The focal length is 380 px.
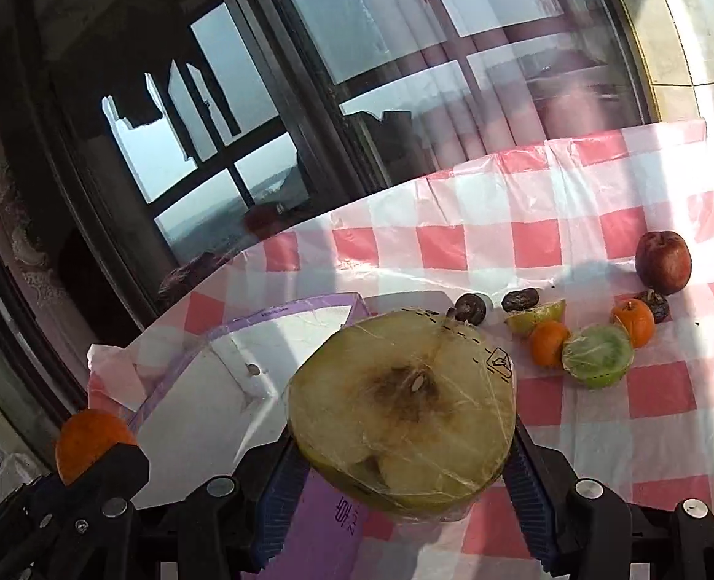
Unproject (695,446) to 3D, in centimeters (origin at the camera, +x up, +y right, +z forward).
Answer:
(-10.3, 22.6, 16.2)

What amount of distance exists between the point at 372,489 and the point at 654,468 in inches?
8.81

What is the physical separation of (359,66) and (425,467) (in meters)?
0.605

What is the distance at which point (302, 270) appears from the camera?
0.517 m

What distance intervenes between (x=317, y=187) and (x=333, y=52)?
217mm

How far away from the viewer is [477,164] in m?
0.376

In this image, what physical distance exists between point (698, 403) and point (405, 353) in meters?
0.257

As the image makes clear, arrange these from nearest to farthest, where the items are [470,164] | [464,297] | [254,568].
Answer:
[254,568] < [470,164] < [464,297]

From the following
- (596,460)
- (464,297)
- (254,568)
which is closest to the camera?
(254,568)

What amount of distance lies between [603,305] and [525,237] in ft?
0.377

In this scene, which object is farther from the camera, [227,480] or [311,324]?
[311,324]

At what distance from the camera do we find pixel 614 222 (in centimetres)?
33.7

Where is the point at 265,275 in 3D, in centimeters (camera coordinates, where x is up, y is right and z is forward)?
(2.2, -13.2, 53.5)

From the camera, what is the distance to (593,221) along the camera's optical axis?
0.347m

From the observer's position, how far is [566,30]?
18.39 inches

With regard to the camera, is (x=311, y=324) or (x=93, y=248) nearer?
(x=311, y=324)

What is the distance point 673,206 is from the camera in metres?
0.293

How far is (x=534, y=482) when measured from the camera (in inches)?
2.89

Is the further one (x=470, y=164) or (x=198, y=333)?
(x=198, y=333)

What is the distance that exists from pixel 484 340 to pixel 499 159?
317 millimetres

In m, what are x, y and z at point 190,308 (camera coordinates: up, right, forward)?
(-0.021, -0.216, 0.459)

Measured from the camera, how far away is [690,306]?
25.9cm

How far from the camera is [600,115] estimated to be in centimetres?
52.4
